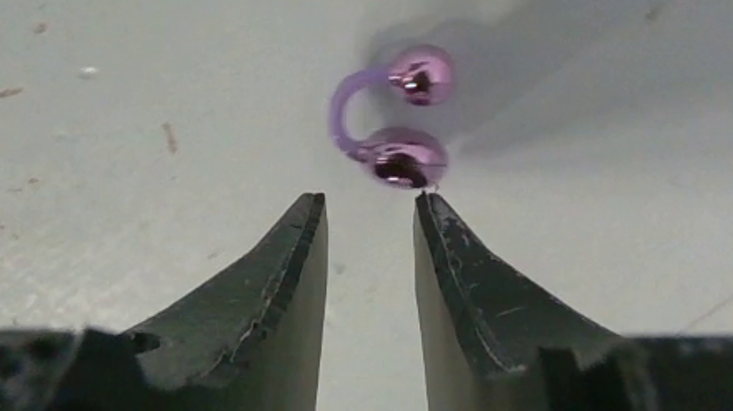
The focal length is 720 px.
The side offset from the fingertips to the purple earbud seen at (x=403, y=158) works out to 0.7 centimetres to the right.
In the pointing direction, the distance still to close between the jaws and the purple earbud seen at (x=403, y=158) is 1.1 centimetres.
